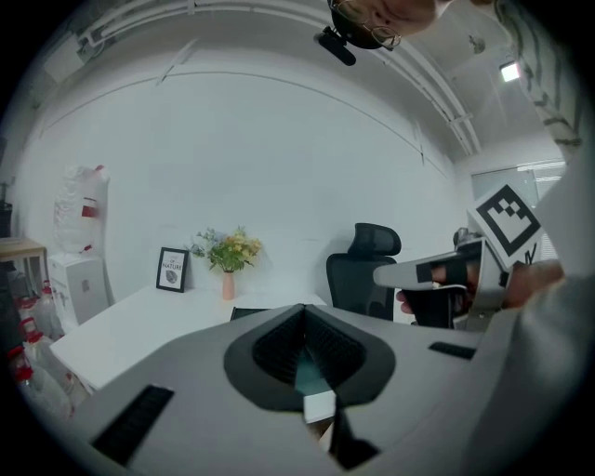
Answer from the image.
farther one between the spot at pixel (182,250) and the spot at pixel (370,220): the spot at pixel (370,220)
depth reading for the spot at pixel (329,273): 72 cm
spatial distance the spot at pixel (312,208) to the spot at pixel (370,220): 43 cm
